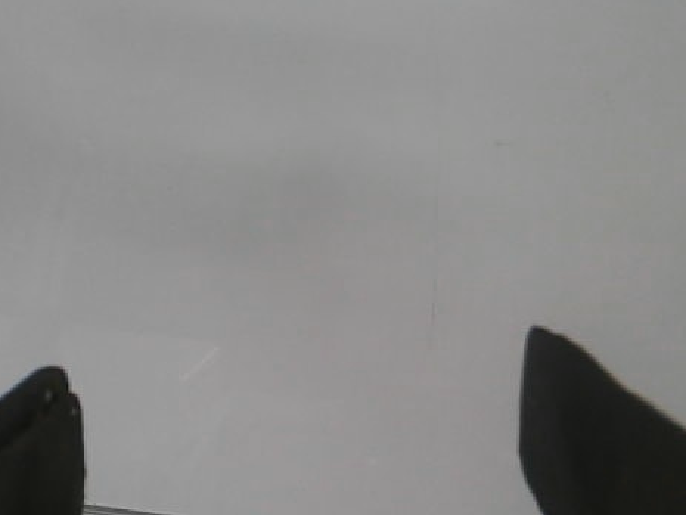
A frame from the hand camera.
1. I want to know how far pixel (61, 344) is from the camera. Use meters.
0.399 m.
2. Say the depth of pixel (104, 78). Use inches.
13.7 in.
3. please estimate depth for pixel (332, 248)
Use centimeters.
38.2 cm.
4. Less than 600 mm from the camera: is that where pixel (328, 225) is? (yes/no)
Yes.
